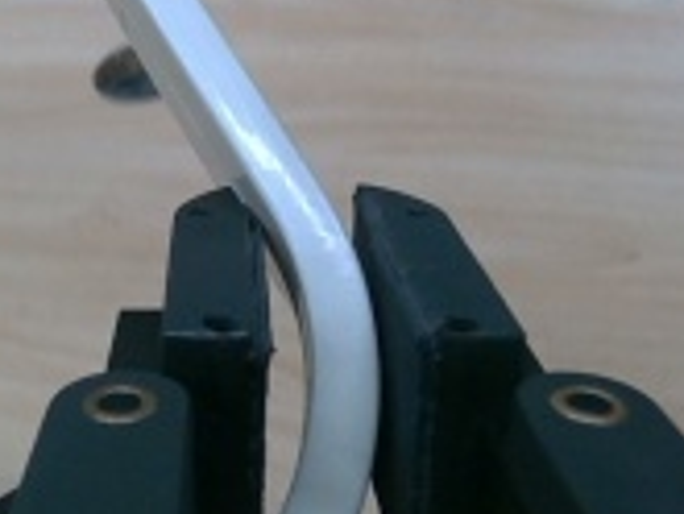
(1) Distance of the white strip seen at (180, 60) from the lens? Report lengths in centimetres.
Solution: It's 11 centimetres away.
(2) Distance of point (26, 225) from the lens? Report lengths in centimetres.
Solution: It's 35 centimetres away.
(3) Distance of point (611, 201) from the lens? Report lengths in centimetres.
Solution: It's 34 centimetres away.
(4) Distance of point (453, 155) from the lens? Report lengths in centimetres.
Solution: It's 36 centimetres away.
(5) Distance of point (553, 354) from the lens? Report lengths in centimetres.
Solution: It's 30 centimetres away.
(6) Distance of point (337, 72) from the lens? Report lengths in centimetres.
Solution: It's 41 centimetres away.
